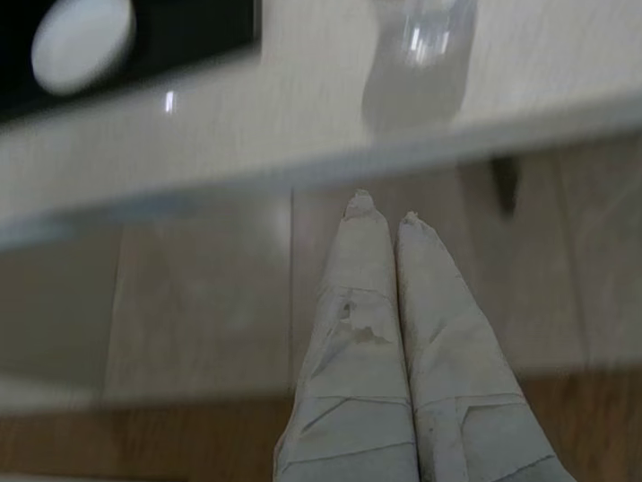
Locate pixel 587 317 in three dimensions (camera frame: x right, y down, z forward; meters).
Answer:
(0.521, 0.149, 1.099)

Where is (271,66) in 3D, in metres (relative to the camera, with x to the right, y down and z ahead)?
(-0.037, -0.129, 0.439)

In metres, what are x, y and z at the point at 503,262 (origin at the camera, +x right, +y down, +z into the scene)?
(0.384, 0.045, 1.201)

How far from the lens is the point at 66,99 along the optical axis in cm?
50.0

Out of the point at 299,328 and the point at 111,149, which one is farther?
the point at 299,328

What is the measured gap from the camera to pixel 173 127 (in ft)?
1.480

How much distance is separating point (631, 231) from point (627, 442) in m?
0.409

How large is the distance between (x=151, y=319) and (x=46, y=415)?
0.368 meters

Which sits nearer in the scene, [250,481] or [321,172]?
[321,172]

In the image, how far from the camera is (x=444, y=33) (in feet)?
1.238

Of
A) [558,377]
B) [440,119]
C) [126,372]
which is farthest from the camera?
[126,372]

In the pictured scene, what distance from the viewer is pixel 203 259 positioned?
1.435 meters

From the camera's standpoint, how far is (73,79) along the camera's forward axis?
1.584 feet

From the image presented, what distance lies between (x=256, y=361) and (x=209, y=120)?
3.022 feet

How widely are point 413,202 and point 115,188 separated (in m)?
0.939

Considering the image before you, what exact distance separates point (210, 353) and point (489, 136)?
3.610 feet

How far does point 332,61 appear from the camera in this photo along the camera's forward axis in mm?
418

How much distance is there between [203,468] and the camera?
1.240m

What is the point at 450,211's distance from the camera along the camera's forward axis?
128.3 centimetres

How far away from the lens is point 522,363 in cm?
110.9

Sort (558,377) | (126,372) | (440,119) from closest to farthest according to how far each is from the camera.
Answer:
(440,119) < (558,377) < (126,372)

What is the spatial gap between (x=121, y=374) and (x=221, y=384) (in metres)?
0.285

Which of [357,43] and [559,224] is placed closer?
[357,43]
